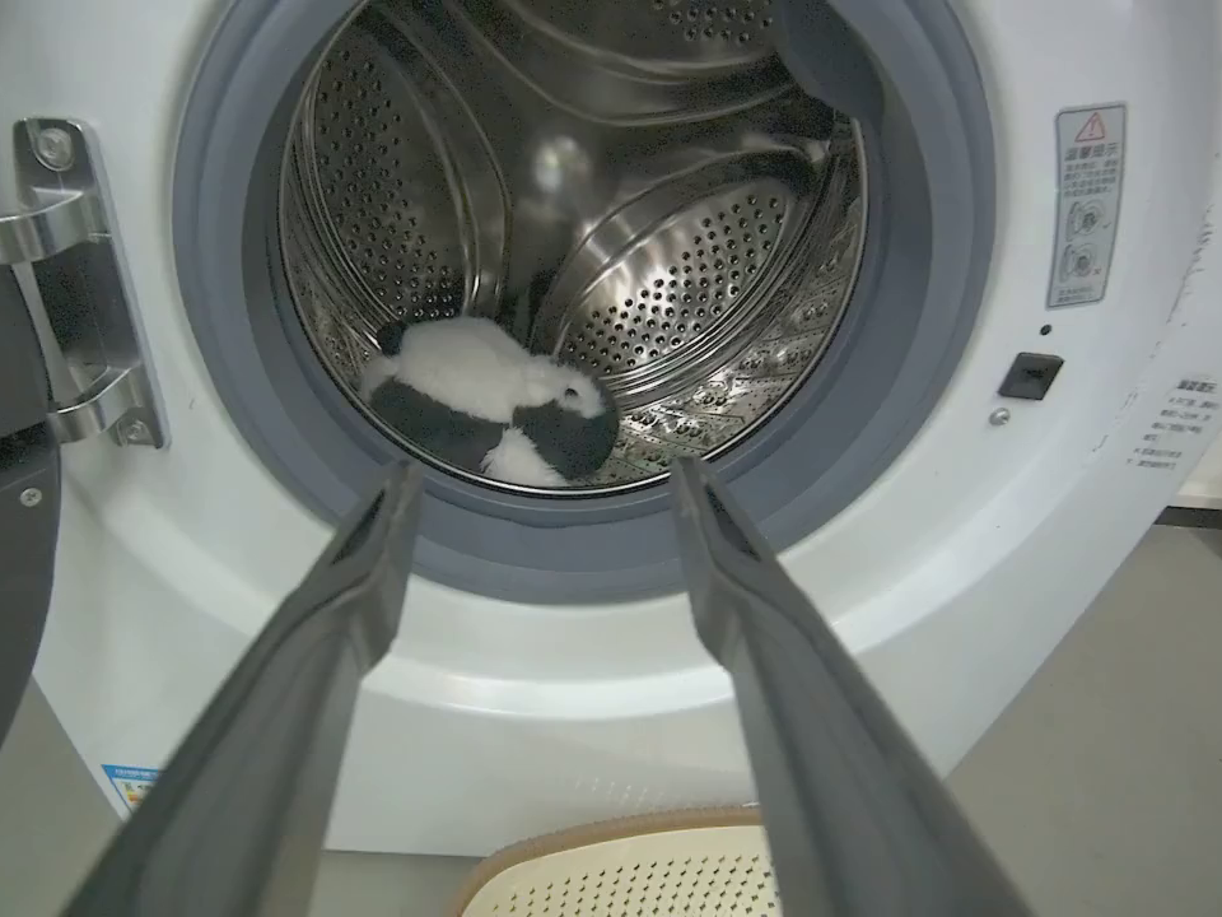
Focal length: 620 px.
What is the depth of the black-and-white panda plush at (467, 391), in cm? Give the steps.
Real size ≈ 19.7 cm
Edges: (378, 342), (602, 465)
Size in the image = √((602 - 378)² + (465 - 342)²) = 256 px
Distance = focal length · real size / size in the image = 620 · 19.7 / 256 = 47.7 cm
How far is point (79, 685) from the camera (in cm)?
37.0
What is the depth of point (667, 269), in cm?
64.8
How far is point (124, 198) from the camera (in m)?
0.24
